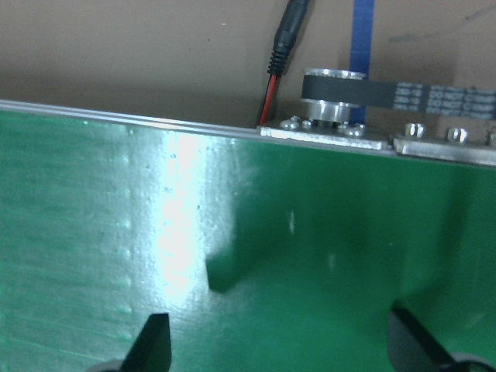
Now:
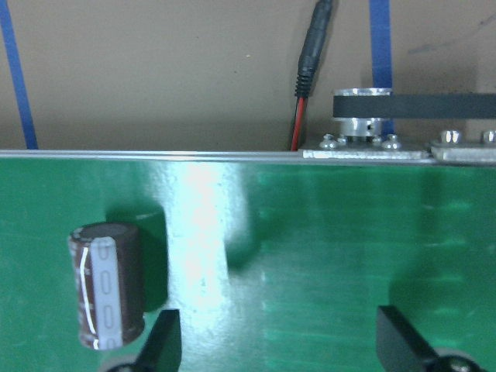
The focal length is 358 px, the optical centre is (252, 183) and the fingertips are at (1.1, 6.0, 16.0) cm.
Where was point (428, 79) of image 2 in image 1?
[405, 70]
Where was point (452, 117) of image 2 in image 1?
[420, 109]
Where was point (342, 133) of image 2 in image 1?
[309, 116]
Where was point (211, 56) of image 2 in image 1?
[185, 20]
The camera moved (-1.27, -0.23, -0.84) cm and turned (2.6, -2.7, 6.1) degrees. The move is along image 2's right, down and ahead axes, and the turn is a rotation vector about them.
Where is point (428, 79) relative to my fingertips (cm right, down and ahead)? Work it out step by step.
In image 1: (405, 70)
Lens distortion: small
With the camera's turn undone = (405, 70) rotated by (-2.6, 2.7, -6.1) degrees = (411, 69)
Parallax in x = 411 - 428 = -17 px
Pixels from centre = 411 - 252 = 159 px
Depth = (focal length * move right - pixels from centre * move ahead) / parallax = (358 * (-1.27) - 159 * (-0.84)) / (-17) = (-454.66 - (-133.56)) / (-17) = -321.1 / (-17) = 18.9 cm
Right of the camera = (x - centre x) * depth / focal length = (428 - 252) * 18.9 / 358 = 9.3 cm
Down from the camera = (y - centre y) * depth / focal length = (79 - 183) * 18.9 / 358 = -5.5 cm
From the fingertips = (right, down, depth) - fingertips = (9.3, -5.5, 18.9) - (1.1, 6.0, 16.0) = (8.2, -11.5, 2.9) cm
If I closed now, would that point be between the fingertips? no
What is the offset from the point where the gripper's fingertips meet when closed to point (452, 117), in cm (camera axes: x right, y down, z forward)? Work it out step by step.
In image 1: (420, 109)
Lens distortion: small
With the camera's turn undone = (420, 109) rotated by (-2.6, 2.7, -6.1) degrees = (431, 106)
Parallax in x = 431 - 452 = -21 px
Pixels from centre = 431 - 252 = 179 px
Depth = (focal length * move right - pixels from centre * move ahead) / parallax = (358 * (-1.27) - 179 * (-0.84)) / (-21) = (-454.66 - (-150.36)) / (-21) = -304.3 / (-21) = 14.5 cm
Right of the camera = (x - centre x) * depth / focal length = (452 - 252) * 14.5 / 358 = 8.1 cm
Down from the camera = (y - centre y) * depth / focal length = (117 - 183) * 14.5 / 358 = -2.7 cm
From the fingertips = (right, down, depth) - fingertips = (8.1, -2.7, 14.5) - (1.1, 6.0, 16.0) = (7.0, -8.7, -1.5) cm
If I closed now, would that point be between the fingertips? no
